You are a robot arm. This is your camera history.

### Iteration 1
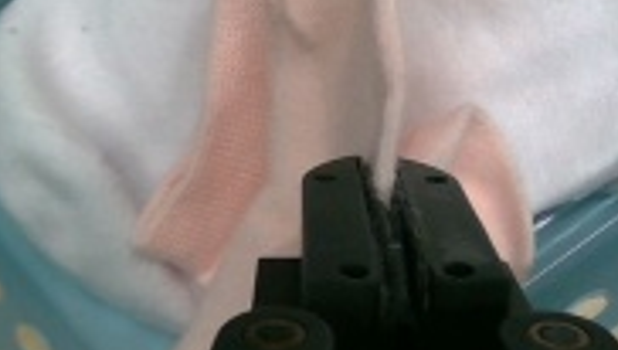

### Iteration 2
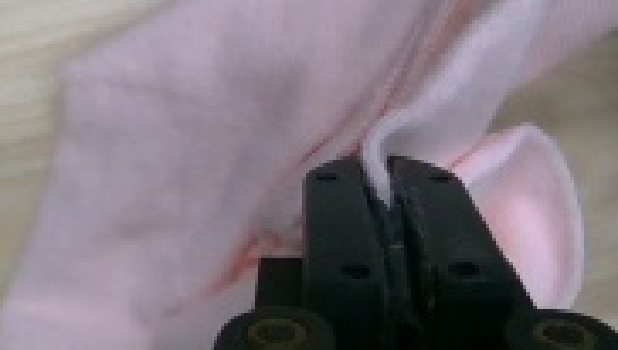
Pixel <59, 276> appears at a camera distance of 14.1 cm.
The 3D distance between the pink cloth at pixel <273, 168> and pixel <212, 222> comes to 1.6 cm.
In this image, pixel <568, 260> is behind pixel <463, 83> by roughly 2.4 cm.
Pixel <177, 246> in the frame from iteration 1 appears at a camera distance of 14.2 cm.
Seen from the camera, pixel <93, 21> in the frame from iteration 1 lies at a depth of 14.6 cm.
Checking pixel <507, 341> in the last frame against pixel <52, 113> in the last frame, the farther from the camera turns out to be pixel <52, 113> in the last frame.
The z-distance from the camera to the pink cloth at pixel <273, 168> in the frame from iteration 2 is 14.7 cm.
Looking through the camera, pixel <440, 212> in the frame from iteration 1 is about 9.5 cm away.
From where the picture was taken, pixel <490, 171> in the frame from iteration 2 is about 15.0 cm away.
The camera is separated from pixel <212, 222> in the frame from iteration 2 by 14.6 cm.
